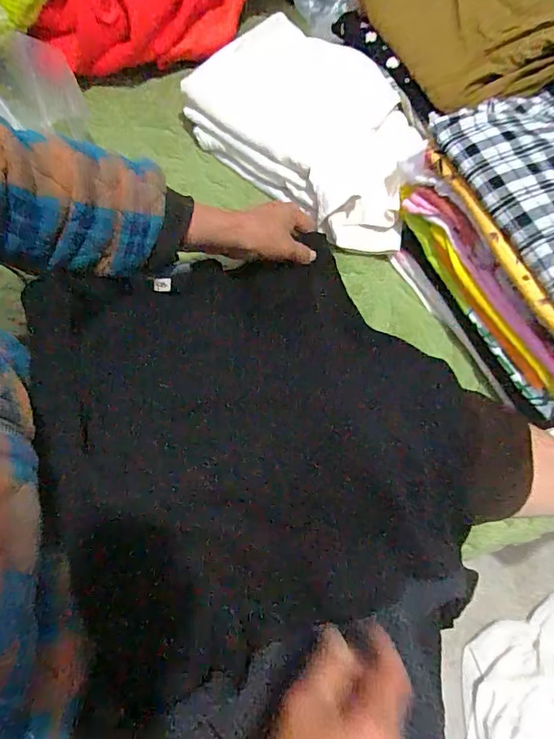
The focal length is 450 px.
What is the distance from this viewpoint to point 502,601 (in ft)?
2.764

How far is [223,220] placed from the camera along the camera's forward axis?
430 mm

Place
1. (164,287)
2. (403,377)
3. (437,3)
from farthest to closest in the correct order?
1. (437,3)
2. (403,377)
3. (164,287)

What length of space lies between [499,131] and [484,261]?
0.112 meters

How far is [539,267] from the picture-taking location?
412 millimetres

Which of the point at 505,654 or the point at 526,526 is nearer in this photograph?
the point at 526,526

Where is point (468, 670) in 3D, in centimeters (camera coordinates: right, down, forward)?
(31.5, 50.8, 78.4)

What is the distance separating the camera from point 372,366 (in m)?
0.496

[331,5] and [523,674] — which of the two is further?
[523,674]

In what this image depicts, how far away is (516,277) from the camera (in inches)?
16.96

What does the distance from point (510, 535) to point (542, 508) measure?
0.056 metres

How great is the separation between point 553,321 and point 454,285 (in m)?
0.115

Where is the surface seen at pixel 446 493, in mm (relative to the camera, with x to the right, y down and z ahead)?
(159, 121, 456)

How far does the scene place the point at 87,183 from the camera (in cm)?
34.4

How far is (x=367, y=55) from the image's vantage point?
605mm

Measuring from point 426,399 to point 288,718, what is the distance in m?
0.316

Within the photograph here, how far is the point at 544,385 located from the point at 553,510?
0.443 feet

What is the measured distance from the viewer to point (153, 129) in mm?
642

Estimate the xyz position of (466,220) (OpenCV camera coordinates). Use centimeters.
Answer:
(17.5, -13.9, 46.1)

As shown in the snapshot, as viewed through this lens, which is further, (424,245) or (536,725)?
(536,725)

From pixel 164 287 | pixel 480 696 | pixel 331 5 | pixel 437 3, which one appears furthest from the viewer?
pixel 480 696

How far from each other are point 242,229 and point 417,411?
253mm

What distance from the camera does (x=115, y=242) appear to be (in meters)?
0.372
